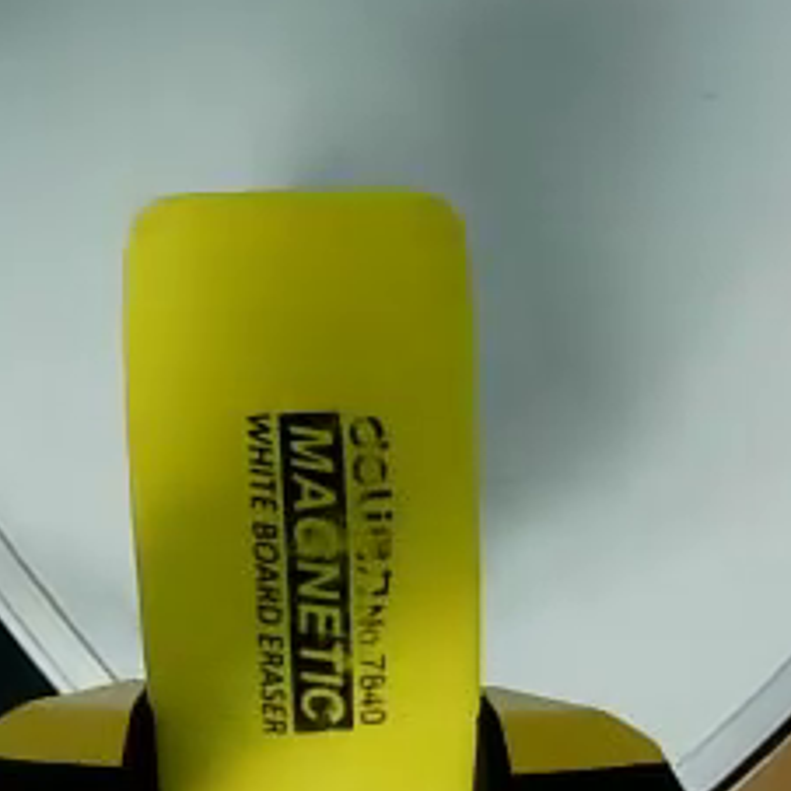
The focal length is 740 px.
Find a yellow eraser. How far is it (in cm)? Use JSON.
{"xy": [302, 334], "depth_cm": 9.4}
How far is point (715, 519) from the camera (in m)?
0.185
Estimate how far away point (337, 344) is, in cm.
9.5
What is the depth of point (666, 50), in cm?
19.2
